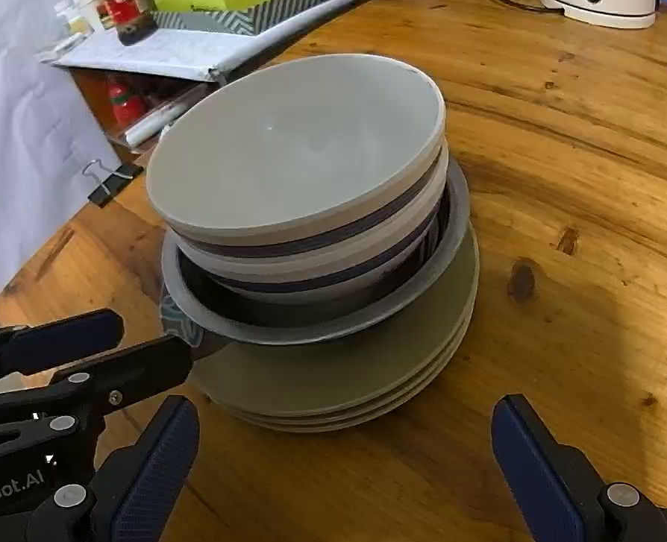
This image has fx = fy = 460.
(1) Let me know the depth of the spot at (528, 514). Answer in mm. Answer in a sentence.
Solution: The spot at (528, 514) appears at a camera distance of 86 mm.
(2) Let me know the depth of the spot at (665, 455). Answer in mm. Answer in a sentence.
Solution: The spot at (665, 455) appears at a camera distance of 142 mm.
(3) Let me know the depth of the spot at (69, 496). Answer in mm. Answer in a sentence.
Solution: The spot at (69, 496) appears at a camera distance of 69 mm.
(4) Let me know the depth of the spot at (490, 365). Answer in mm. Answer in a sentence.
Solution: The spot at (490, 365) appears at a camera distance of 189 mm.
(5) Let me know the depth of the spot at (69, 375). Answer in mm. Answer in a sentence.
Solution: The spot at (69, 375) appears at a camera distance of 121 mm.
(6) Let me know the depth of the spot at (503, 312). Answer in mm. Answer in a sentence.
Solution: The spot at (503, 312) appears at a camera distance of 204 mm.
